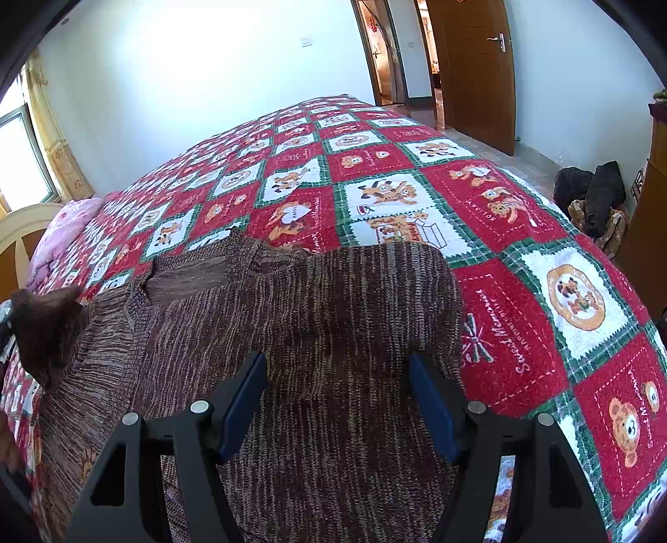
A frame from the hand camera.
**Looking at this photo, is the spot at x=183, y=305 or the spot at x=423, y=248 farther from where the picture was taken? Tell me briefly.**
The spot at x=183, y=305.

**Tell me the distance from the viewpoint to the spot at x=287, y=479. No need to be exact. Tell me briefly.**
Around 8 cm.

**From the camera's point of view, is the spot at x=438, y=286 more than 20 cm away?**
no

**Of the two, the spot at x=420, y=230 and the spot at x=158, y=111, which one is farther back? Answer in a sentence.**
The spot at x=158, y=111 sits farther back.

